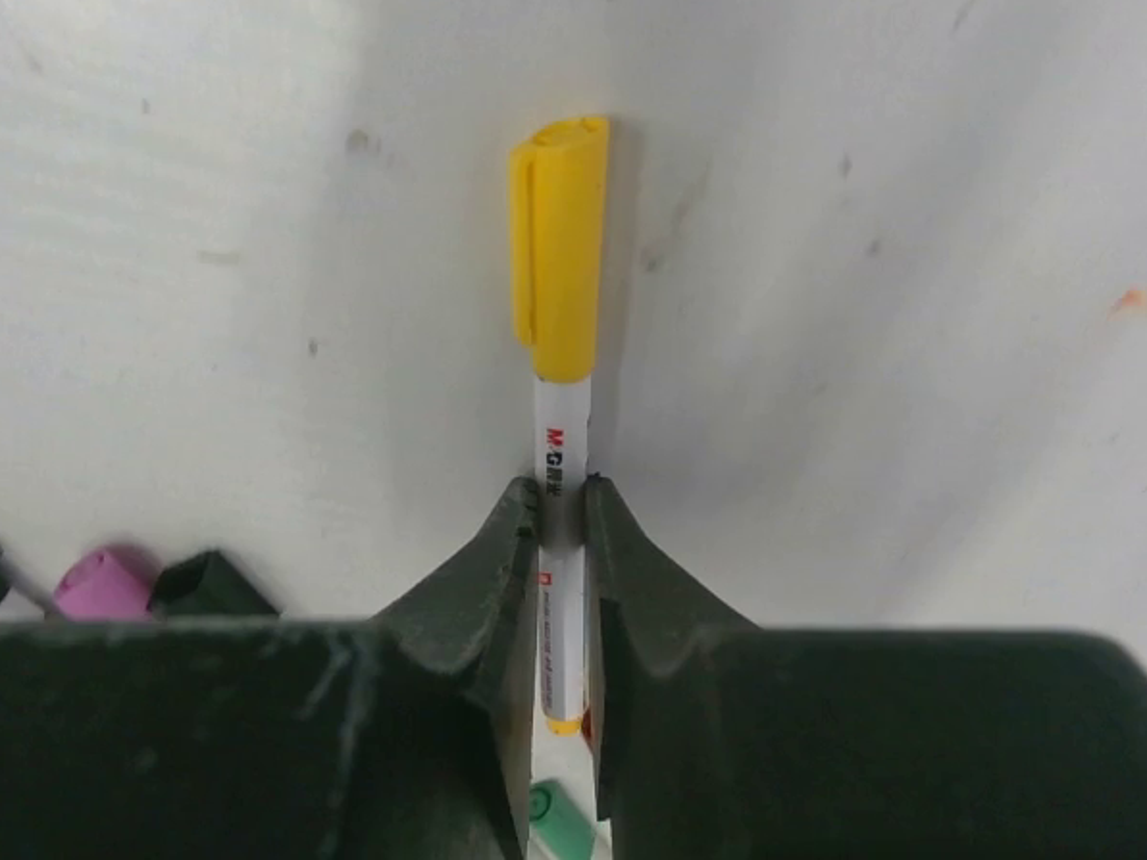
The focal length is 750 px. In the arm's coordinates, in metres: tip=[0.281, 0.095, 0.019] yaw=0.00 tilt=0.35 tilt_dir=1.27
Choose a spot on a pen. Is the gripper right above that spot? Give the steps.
Pen: at (557, 172)
Spot straight below the gripper: (562, 485)
Error right in the image ≈ -0.001 m
Error up in the image ≈ 0.065 m
Image right, in the arm's axes = (cos(yaw), sin(yaw)) = (cos(0.00), sin(0.00)) = (1.000, 0.000)
Image up, in the arm's axes = (-sin(yaw), cos(yaw)) = (0.000, 1.000)
Move = error right × image right + error up × image up = -0.001 × (1.000, 0.000) + 0.065 × (0.000, 1.000) = (-0.001, 0.065) m
Goal = tip + move = (0.281, 0.095) + (-0.001, 0.065) = (0.280, 0.160) m
Length of the move = √((-0.001)² + 0.065²) = 0.065 m
Lined up (within 0.02 m)? 0.065 ≥ 0.02, so no
